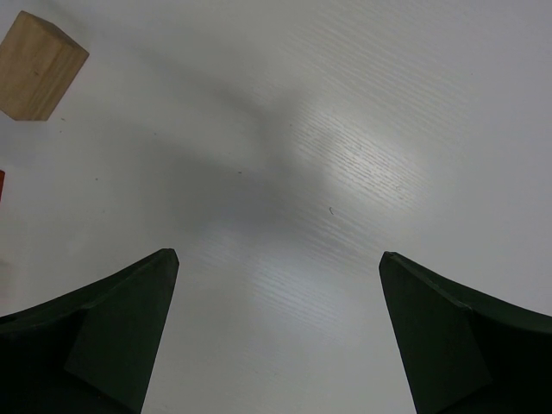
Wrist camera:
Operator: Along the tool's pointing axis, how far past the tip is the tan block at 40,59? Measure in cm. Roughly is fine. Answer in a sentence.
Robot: Measured along the approach axis, the fingertips are short of the tan block at 40,59 by 12 cm.
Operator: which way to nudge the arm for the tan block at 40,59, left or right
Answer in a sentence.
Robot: The tan block at 40,59 is positioned to the gripper's left.
